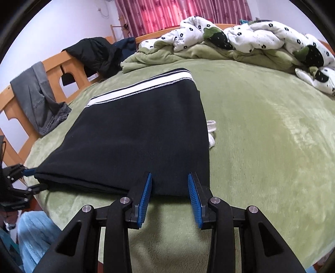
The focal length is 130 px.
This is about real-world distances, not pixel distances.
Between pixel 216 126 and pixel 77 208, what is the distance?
259 mm

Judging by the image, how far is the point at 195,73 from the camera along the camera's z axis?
428 mm

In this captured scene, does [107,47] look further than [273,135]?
Yes

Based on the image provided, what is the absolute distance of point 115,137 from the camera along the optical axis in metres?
0.175

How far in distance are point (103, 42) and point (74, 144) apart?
3.234 ft

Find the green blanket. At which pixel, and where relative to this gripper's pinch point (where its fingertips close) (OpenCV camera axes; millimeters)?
(272, 147), offset (149, -31, 16)

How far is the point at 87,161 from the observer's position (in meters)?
0.145

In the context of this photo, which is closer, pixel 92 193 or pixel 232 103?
pixel 92 193

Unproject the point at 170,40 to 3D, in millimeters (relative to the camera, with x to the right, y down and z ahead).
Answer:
(6, -611, 597)

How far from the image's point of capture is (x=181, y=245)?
0.097 m

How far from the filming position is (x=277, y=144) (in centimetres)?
14.5

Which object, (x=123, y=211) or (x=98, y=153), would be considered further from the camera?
(x=98, y=153)

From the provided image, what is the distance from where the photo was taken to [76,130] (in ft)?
0.771

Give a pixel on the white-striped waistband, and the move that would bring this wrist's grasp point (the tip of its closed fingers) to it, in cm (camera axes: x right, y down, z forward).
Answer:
[142,88], offset (-5.7, -15.0, 11.9)

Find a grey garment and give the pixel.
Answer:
(39, 98)

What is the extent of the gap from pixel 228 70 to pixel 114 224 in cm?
54.7

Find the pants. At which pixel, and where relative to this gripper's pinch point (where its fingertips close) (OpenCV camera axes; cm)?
[134, 145], offset (-4.4, -3.4, 2.3)

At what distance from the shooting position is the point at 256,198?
0.354ft

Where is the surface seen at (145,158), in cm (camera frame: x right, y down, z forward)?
(-2.7, 1.6, 13.9)

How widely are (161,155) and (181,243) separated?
0.315 ft

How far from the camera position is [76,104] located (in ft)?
1.919
